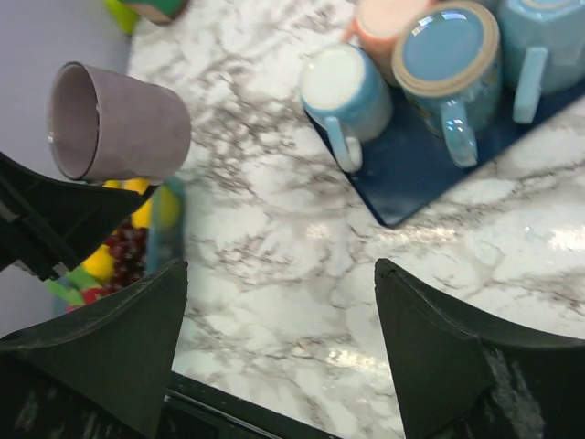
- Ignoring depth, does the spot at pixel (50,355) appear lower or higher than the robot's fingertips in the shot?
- Lower.
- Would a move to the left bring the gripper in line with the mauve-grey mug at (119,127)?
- Yes.
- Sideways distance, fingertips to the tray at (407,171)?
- Right 136 mm.
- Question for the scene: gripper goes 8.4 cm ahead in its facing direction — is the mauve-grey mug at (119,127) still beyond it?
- Yes.
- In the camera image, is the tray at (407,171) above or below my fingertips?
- Above.
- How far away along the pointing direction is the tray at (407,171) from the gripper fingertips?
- 226 mm.
